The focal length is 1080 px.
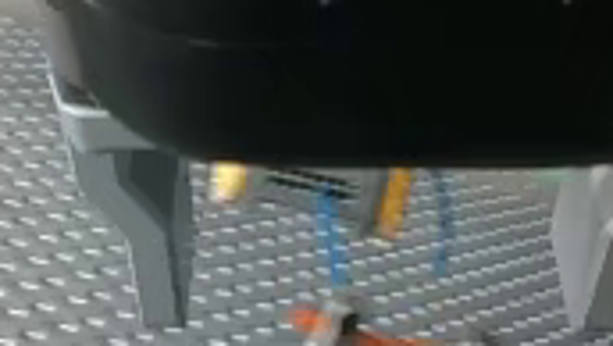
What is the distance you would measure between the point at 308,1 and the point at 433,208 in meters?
0.577

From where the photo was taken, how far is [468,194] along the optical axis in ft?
2.278

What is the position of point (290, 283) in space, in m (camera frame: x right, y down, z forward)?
(-0.008, 0.053, 0.512)

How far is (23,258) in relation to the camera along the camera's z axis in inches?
17.79

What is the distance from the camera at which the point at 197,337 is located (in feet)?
1.460

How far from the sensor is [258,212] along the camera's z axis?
1.852 ft

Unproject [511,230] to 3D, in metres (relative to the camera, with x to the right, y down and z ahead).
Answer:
(0.127, 0.035, 0.669)

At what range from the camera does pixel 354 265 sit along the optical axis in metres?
0.553

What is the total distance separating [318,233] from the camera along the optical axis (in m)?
0.568

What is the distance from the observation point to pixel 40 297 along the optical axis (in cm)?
43.1

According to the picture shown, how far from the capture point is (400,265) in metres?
0.571

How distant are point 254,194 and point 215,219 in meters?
0.190

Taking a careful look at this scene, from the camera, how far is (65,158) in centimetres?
54.2

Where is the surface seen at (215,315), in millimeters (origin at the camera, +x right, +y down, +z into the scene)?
(-39, 62, 465)
